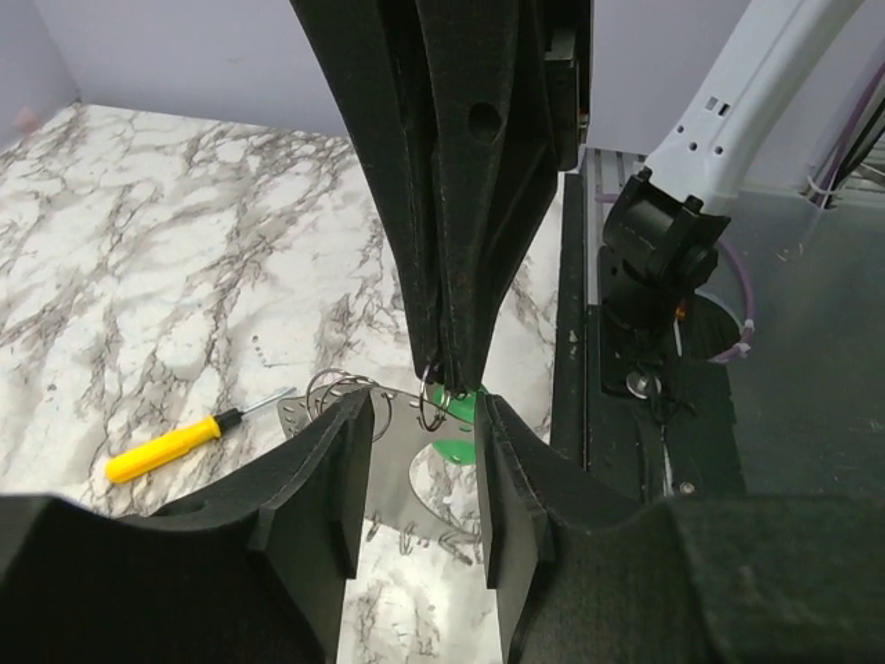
Sideways, where's the yellow screwdriver seen at <136, 462> compared to the fingertips? [metres] Tell me briefly. 0.22 m left, approximately.
How far is the yellow screwdriver seen at <136, 462> in front of your fingers, counting only the direction they point? [metres] Tell me briefly. 0.10 m in the pointing direction.
